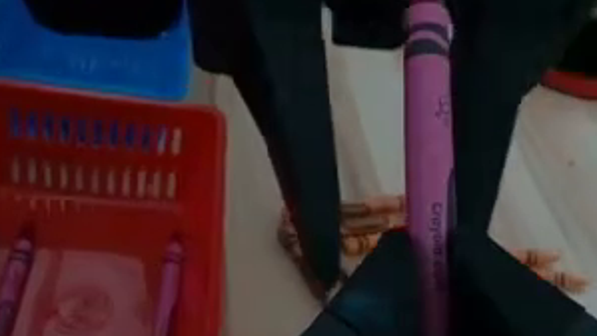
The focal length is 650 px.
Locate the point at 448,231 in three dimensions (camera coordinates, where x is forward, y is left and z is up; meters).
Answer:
(0.102, -0.024, -0.010)

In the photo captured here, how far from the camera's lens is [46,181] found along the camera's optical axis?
1.048ft

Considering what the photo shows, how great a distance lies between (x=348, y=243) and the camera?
1.090ft

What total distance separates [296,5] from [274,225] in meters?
0.211

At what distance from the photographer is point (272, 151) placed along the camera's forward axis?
0.478 feet

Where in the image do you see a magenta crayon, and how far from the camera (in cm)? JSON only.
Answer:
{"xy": [426, 217], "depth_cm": 10.1}

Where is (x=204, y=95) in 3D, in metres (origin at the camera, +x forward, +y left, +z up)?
(0.407, 0.056, 0.045)

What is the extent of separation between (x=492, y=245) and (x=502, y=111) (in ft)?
0.172

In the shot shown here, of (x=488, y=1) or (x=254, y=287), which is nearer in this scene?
(x=488, y=1)

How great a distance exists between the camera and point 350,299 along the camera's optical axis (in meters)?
0.079

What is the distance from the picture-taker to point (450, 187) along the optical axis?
0.104 meters

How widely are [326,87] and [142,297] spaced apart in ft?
0.611

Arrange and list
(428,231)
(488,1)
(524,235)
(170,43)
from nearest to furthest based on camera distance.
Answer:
(428,231) → (488,1) → (524,235) → (170,43)

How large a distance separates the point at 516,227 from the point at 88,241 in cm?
23.6

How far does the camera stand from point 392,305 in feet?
0.252

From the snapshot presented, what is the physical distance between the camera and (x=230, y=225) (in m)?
0.336

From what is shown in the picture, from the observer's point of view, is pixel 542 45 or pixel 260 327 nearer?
pixel 542 45

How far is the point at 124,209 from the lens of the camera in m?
0.324
